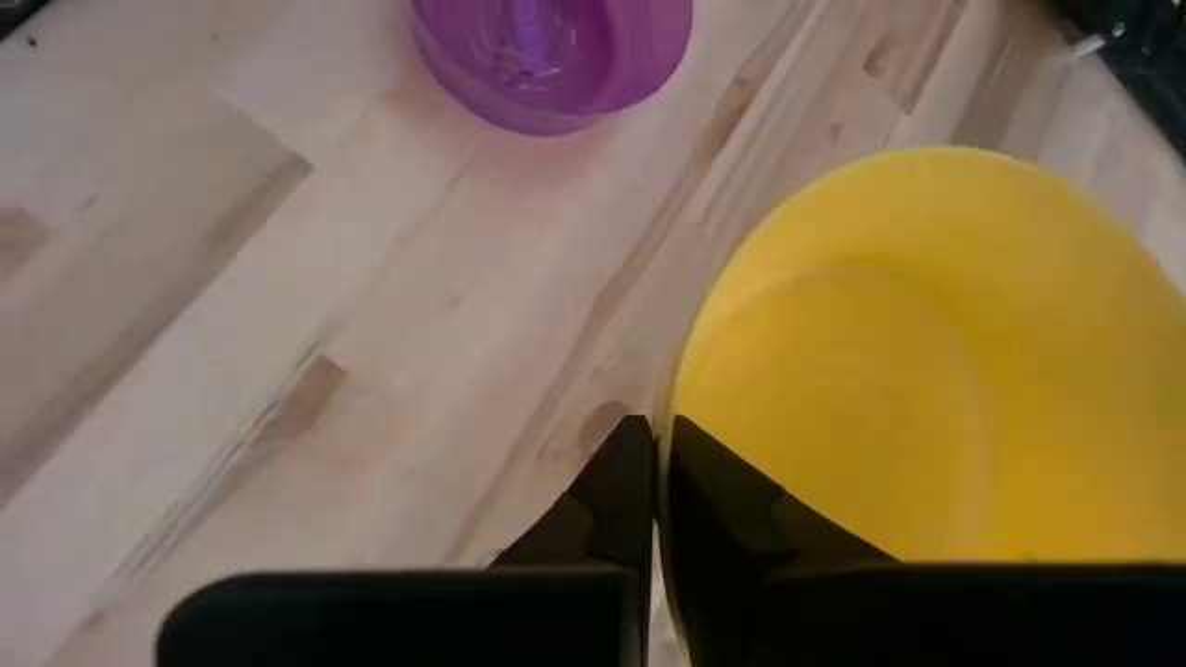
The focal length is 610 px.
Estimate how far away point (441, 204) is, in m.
0.250
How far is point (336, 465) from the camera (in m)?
0.225
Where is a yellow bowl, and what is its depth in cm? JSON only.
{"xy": [933, 367], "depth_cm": 14.7}
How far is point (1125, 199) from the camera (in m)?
0.445
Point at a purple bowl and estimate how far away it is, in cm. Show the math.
Position in the image: (545, 63)
Opposite edges: (430, 67), (675, 67)
Size in pixels = 675 - 430 = 245 px
Physical size ≈ 10.0 cm
Distance from the camera = focal length · physical size / size in pixels = 610 · 10.0 / 245 = 24.9 cm
